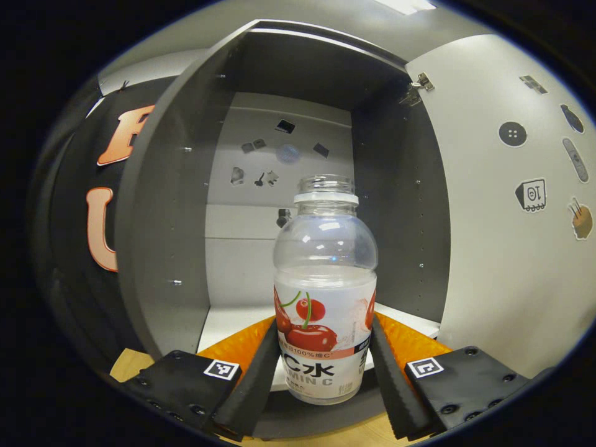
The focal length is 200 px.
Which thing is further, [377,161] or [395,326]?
[377,161]

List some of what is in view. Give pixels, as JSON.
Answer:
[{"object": "grey cabinet", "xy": [175, 248]}, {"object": "open door", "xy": [516, 279]}]

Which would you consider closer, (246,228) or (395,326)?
(395,326)

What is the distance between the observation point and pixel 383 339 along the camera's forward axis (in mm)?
92

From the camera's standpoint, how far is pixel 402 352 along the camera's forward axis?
0.239 ft

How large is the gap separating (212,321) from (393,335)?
0.333 metres

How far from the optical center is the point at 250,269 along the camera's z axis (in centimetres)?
41.2

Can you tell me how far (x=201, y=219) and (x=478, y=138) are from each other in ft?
1.610

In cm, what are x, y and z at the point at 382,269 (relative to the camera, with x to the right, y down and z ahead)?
(17.6, 11.1, 38.3)

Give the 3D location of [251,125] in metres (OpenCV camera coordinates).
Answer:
(-0.126, -0.280, 0.436)

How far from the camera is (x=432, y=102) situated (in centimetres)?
22.5

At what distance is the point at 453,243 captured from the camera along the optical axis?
0.704ft

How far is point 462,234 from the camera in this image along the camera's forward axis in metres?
0.201

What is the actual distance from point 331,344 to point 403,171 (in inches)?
14.21

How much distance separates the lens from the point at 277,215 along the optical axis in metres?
0.444

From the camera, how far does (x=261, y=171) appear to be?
1.424 ft

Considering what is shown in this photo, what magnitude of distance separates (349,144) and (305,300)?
55.3 cm

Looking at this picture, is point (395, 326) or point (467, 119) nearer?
point (395, 326)
